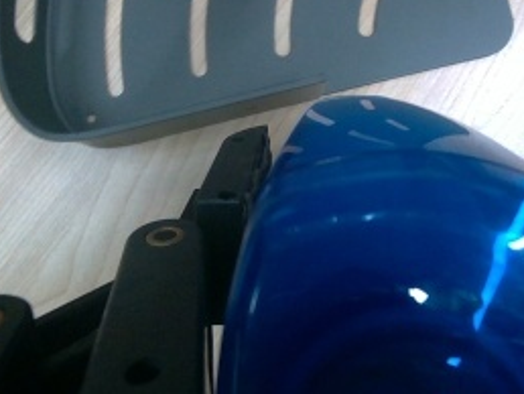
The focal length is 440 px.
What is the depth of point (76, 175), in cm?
20.6
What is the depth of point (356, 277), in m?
0.062
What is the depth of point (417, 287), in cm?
6.1
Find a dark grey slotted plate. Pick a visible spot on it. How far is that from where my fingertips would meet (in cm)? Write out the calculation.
Where the fingertips would meet: pixel (342, 180), depth ≈ 11.4 cm
Dark grey slotted plate: pixel (443, 13), depth ≈ 21.2 cm
Ahead = object depth − fingertip depth = 21.2 − 11.4 = 9.8 cm
Right of the fingertips ≈ 5.7 cm
Down from the fingertips ≈ -7.4 cm
Distance = √(ahead² + right² + down²) = √(9.8² + 5.7² + (-7.4)²) = 13.5 cm
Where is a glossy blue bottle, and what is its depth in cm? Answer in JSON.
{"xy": [435, 277], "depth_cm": 6.1}
